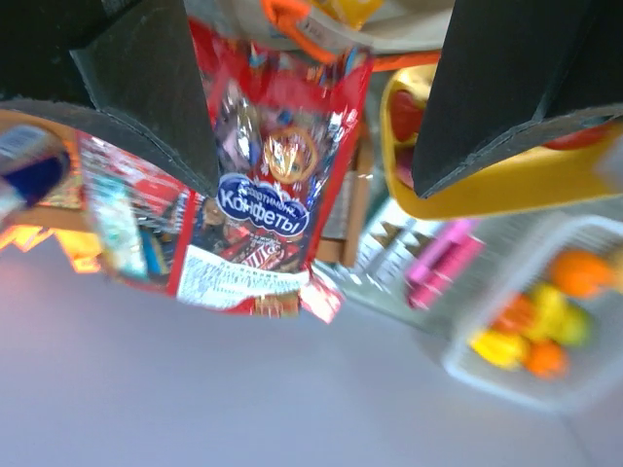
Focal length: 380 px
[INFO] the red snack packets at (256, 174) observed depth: 10.1 inches
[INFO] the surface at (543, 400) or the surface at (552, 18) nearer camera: the surface at (552, 18)
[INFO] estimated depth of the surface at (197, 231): 11.1 inches
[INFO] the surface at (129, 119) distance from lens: 3.0 inches
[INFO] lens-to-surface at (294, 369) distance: 21.4 inches
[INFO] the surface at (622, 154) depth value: 19.0 inches
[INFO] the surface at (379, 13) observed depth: 19.1 inches
